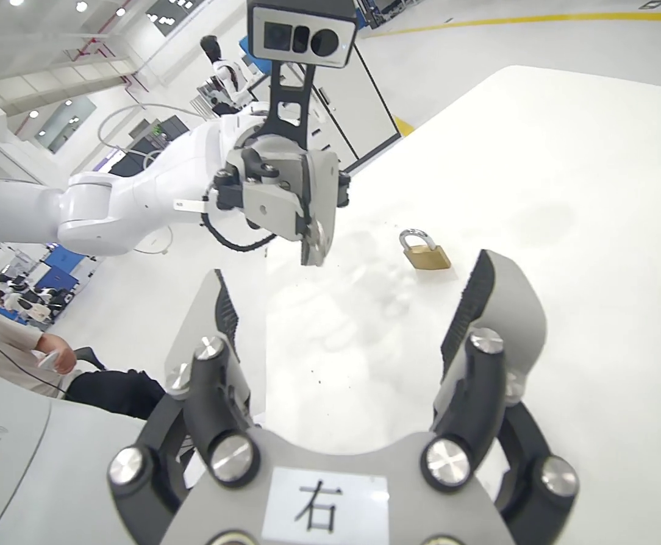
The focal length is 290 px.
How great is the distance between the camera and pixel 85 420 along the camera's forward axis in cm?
34.8

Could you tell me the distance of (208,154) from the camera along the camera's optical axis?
336mm

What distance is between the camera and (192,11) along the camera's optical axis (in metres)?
4.96

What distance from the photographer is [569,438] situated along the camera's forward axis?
0.591ft

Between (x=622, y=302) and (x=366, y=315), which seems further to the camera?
(x=366, y=315)

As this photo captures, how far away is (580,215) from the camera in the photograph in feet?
0.87

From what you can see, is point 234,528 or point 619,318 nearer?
point 234,528

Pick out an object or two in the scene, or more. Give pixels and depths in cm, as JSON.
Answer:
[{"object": "padlock", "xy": [425, 253], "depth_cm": 31.4}]

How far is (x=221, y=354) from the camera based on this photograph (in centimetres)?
9.0

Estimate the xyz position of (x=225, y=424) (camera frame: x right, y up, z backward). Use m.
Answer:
(-0.026, -0.038, -0.074)

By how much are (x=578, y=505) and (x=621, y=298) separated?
0.15 metres

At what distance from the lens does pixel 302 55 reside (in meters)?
0.21

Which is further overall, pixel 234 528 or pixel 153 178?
pixel 153 178

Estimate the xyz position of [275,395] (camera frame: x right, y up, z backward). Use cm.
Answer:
(-6.4, -15.0, -36.0)

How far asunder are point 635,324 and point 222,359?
10.59 inches

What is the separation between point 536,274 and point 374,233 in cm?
22.9

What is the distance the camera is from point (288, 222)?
220 millimetres

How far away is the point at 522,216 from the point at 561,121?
169 mm
